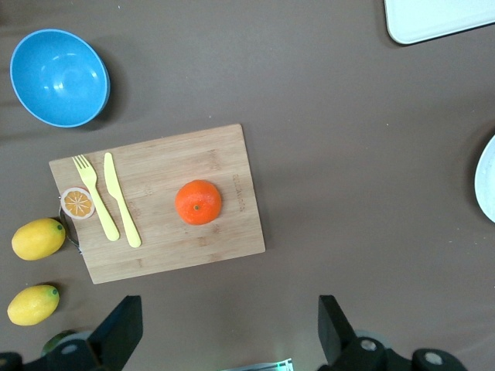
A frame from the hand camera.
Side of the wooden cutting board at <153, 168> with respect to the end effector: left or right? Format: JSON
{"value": "left"}
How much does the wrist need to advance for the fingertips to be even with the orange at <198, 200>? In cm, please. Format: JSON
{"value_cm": 31.0}
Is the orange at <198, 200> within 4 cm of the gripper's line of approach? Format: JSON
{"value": false}
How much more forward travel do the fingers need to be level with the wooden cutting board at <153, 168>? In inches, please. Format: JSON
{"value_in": 13.8}
